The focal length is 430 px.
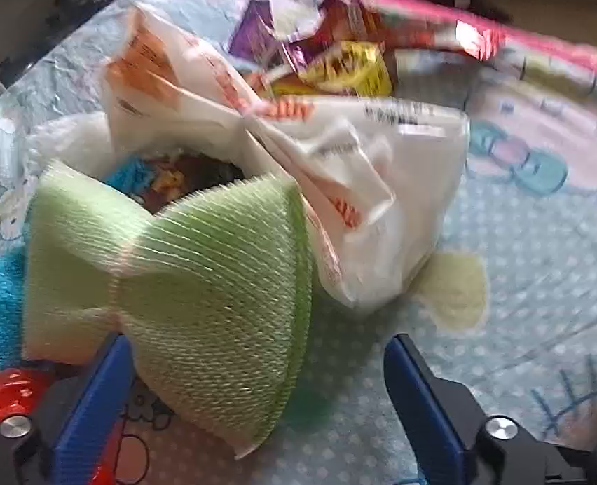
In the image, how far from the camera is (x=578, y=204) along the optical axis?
13.8cm

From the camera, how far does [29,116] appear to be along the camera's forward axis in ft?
1.342

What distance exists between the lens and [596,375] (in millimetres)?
106

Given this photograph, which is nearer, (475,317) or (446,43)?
(475,317)

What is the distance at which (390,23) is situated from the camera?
0.202 meters

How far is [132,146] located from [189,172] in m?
0.034

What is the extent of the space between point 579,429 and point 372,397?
70mm

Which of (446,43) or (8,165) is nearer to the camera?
(446,43)

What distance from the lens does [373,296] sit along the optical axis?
0.128 meters

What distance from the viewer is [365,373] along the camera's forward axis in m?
0.136

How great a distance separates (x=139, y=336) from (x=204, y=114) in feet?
0.297

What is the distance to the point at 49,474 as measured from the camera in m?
0.061

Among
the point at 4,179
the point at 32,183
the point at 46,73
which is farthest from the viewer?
the point at 46,73

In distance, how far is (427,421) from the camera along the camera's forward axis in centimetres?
8.5

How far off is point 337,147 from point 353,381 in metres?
0.078

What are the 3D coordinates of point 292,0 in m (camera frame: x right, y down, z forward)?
(-0.001, -0.196, 0.310)

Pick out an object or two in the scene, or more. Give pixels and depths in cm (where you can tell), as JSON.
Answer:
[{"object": "green mesh sleeve", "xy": [178, 290]}, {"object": "white plastic bag", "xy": [332, 163], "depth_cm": 14.0}]

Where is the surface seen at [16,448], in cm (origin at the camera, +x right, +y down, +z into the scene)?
(-5.2, 4.0, 6.1)
